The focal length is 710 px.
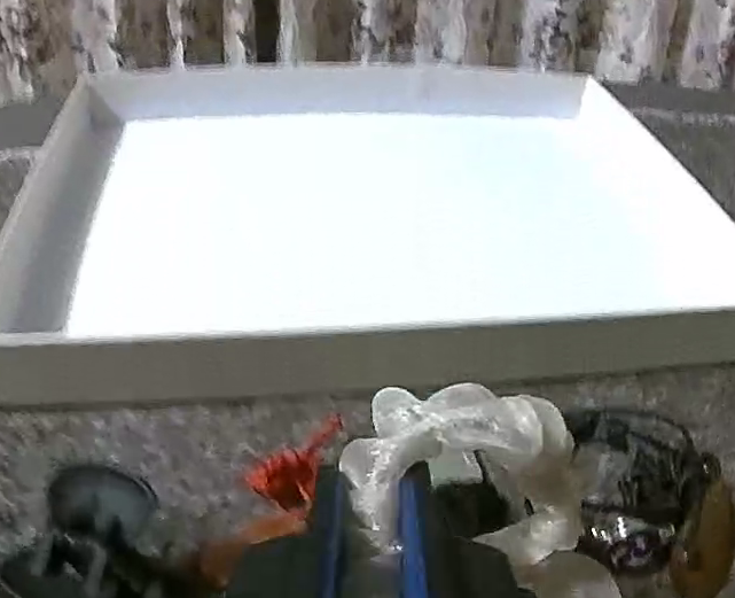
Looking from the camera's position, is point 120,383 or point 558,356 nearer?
point 120,383

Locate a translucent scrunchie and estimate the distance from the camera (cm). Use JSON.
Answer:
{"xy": [463, 437], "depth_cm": 12.3}

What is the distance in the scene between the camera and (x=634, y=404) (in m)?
0.263

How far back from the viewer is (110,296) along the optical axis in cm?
29.5

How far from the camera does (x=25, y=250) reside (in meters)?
0.271

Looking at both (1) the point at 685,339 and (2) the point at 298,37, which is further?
(2) the point at 298,37

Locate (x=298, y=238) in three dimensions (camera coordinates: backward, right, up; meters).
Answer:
(-0.335, -0.033, 0.029)

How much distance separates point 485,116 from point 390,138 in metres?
0.077

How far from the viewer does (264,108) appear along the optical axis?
17.07 inches

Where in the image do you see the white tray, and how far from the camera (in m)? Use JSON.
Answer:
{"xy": [372, 357], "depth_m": 0.250}

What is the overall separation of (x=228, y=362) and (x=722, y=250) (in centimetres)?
24.2

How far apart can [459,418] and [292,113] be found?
0.347 metres

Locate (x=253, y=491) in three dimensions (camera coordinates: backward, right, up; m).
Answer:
(-0.221, -0.037, -0.062)

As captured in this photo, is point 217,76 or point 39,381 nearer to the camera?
point 39,381

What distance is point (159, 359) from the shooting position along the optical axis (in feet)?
0.778

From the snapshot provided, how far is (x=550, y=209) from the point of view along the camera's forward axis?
1.225 feet

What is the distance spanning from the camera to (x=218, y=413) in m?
0.247

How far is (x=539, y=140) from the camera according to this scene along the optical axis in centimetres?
43.9

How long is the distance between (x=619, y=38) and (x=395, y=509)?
1784mm
